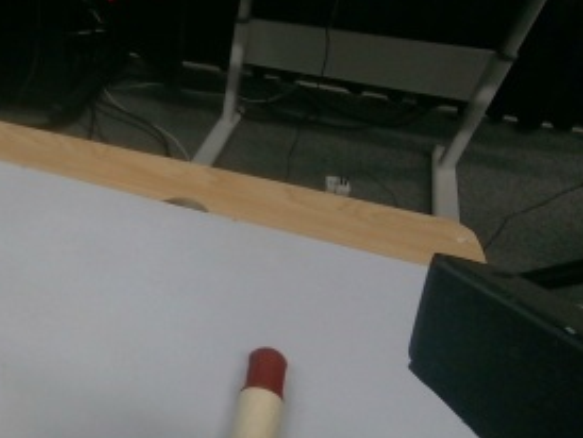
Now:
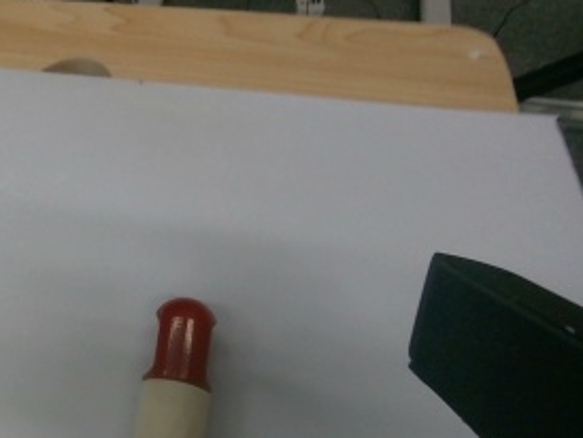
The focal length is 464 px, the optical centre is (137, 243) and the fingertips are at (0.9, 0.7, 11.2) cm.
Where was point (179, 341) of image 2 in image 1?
[266, 368]
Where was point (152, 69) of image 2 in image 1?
[237, 213]
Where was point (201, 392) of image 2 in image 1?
[279, 400]
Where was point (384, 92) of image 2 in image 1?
[397, 253]
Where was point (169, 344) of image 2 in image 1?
[259, 369]
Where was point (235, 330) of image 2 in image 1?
[297, 378]
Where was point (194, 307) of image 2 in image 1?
[275, 352]
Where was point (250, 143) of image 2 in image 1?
[308, 269]
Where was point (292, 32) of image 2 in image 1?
[335, 206]
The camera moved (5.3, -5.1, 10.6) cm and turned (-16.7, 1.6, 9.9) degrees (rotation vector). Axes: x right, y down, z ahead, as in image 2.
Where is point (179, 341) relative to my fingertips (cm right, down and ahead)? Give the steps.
Same point in image 1: (266, 368)
Lens distortion: small
Corrected for the turn = (266, 368) rotated by (16.7, -1.6, -9.9) degrees = (256, 208)
Parallax in y = 208 - 341 = -133 px
Pixels from centre = 208 - 243 = -35 px
Depth = (focal length * move down - pixels from centre * move ahead) / parallax = (464 * (-5.1) - (-35) * 10.6) / (-133) = (-2366.4 - (-371)) / (-133) = -1995.4 / (-133) = 15.0 cm
Right of the camera = (x - centre x) * depth / focal length = (179 - 137) * 15.0 / 464 = 1.4 cm
Down from the camera = (y - centre y) * depth / focal length = (341 - 243) * 15.0 / 464 = 3.2 cm
From the fingertips = (right, down, depth) - fingertips = (1.4, 3.2, 15.0) - (0.9, 0.7, 11.2) = (0.5, 2.5, 3.8) cm
Between the fingers? no
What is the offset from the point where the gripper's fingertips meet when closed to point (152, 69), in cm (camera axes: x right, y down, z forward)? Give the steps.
Same point in image 1: (237, 213)
Lens distortion: small
Corrected for the turn = (237, 213) rotated by (16.7, -1.6, -9.9) degrees = (211, 54)
Parallax in x = 211 - 152 = 59 px
Pixels from centre = 211 - 137 = 74 px
Depth = (focal length * move right - pixels from centre * move ahead) / parallax = (464 * 5.3 - 74 * 10.6) / 59 = (2459.2 - 784.4) / 59 = 1674.8 / 59 = 28.4 cm
Right of the camera = (x - centre x) * depth / focal length = (152 - 137) * 28.4 / 464 = 0.9 cm
Down from the camera = (y - centre y) * depth / focal length = (69 - 243) * 28.4 / 464 = -10.6 cm
From the fingertips = (right, down, depth) - fingertips = (0.9, -10.6, 28.4) - (0.9, 0.7, 11.2) = (0.0, -11.3, 17.2) cm
Between the fingers? no
